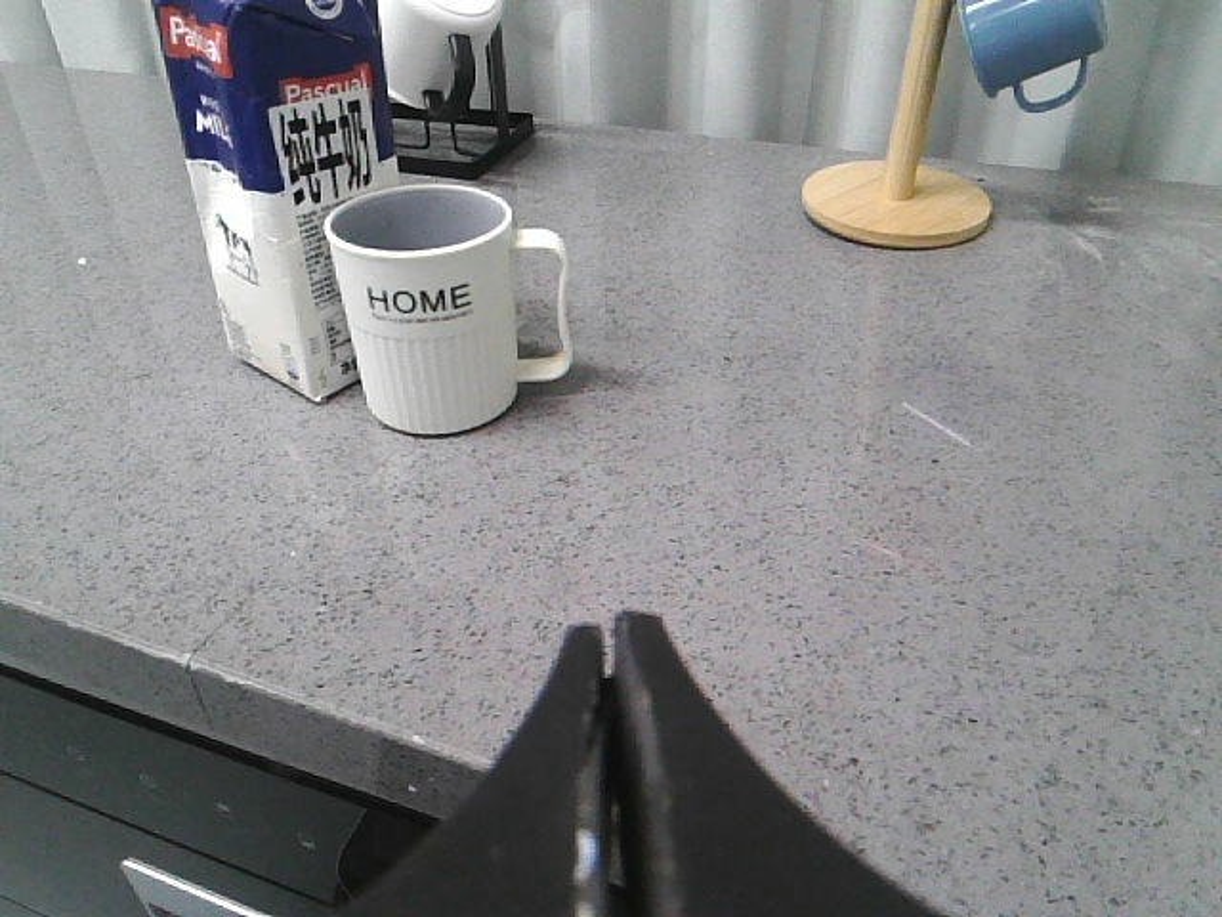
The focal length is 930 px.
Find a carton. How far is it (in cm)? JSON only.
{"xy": [277, 81], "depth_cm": 36.9}
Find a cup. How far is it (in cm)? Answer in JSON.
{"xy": [422, 253], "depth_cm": 36.3}
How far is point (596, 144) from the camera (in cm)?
76.4
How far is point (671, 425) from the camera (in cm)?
42.9
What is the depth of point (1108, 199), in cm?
63.9
